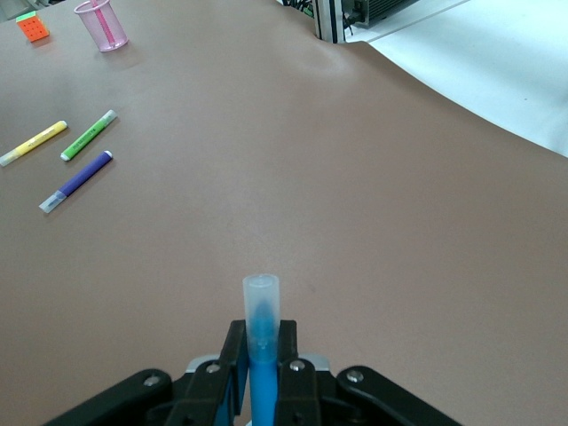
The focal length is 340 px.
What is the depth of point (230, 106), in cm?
59.6
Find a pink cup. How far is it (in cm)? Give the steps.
Pixel: (99, 19)
Edge pixels: (89, 31), (117, 17)
Size in the image = sqrt((117 - 89)^2 + (31 - 17)^2) = 31 px
Real size ≈ 7.8 cm
Distance from the camera = focal length * real size / size in the image = 340 * 7.8 / 31 = 85.5 cm
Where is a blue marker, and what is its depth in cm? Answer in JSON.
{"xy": [261, 287], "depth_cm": 14.7}
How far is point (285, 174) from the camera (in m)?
0.46
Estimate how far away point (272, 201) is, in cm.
43.0
